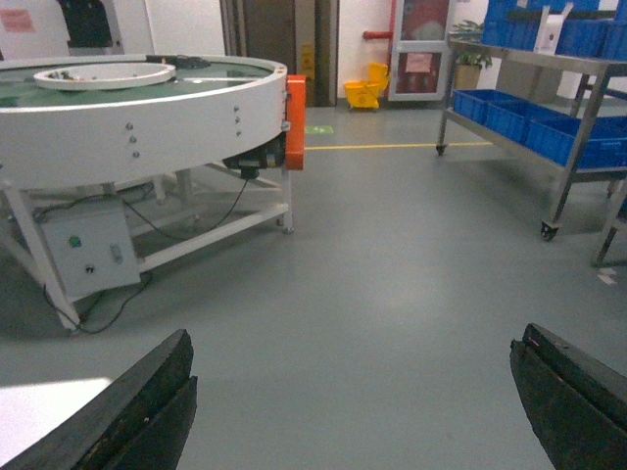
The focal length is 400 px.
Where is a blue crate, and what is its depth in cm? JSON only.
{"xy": [550, 137], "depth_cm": 210.5}
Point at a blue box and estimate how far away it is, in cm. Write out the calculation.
Position in the image: (582, 36)
Opposite edges: (559, 38), (603, 38)
Apparent size = 603 - 559 = 44 px
True size ≈ 22.0 cm
Distance from the camera = focal length × true size / apparent size = 400 × 22.0 / 44 = 200.0 cm
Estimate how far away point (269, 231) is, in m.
2.171
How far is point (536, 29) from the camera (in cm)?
226.5
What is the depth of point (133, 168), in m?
1.236
